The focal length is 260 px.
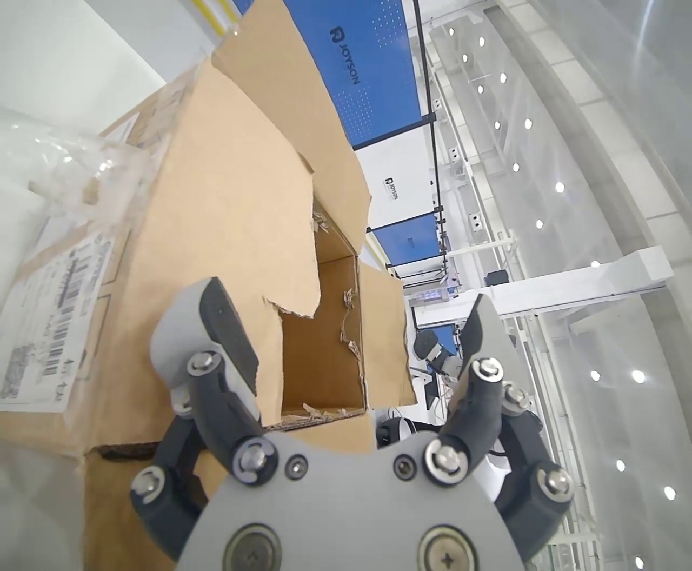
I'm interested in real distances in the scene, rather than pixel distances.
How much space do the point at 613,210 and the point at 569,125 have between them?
1894 mm

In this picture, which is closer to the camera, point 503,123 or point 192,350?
point 192,350

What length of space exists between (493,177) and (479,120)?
1.401m

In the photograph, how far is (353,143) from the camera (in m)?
2.426

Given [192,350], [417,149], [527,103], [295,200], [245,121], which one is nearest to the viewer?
[192,350]

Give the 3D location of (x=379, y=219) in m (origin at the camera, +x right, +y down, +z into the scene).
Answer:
(0.380, -0.931, 3.613)

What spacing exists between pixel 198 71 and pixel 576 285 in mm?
6204

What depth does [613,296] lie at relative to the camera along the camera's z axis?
4.220 meters

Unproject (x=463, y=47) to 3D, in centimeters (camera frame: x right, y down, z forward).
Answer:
(273.6, -589.5, 600.6)

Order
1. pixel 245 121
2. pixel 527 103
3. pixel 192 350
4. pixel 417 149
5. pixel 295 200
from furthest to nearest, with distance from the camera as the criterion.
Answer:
1. pixel 527 103
2. pixel 417 149
3. pixel 295 200
4. pixel 245 121
5. pixel 192 350

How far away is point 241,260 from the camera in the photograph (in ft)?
0.535

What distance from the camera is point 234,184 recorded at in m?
0.170

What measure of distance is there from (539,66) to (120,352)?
775.5cm

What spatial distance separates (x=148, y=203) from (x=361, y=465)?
13.8 centimetres

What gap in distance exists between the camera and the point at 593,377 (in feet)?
16.192

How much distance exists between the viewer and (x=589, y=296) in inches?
176.42

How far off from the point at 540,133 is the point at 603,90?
1285 mm

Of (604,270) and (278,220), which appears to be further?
(604,270)

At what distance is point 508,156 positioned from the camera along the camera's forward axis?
588.5cm

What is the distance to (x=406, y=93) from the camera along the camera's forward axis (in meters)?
2.037

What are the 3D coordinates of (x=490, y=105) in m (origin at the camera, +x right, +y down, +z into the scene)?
(3.285, -4.317, 5.949)

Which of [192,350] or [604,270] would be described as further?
[604,270]

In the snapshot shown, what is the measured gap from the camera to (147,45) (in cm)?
95.7
